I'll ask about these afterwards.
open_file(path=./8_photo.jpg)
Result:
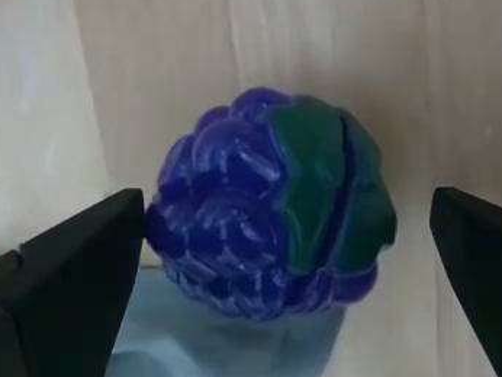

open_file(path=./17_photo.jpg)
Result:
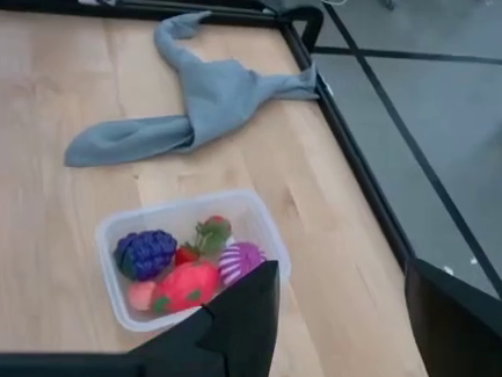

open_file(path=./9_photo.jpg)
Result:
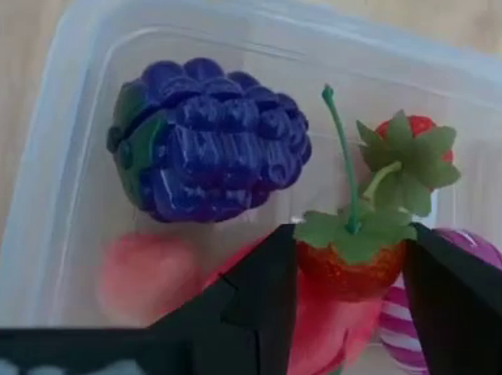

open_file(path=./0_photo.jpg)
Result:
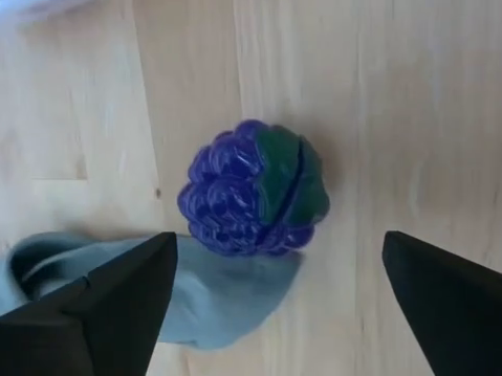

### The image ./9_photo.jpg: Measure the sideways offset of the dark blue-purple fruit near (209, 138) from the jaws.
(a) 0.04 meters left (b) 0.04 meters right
a

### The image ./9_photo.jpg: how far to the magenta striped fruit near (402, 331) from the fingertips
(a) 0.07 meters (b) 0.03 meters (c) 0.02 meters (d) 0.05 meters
d

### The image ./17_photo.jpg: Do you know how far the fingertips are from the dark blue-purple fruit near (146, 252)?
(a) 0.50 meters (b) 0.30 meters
b

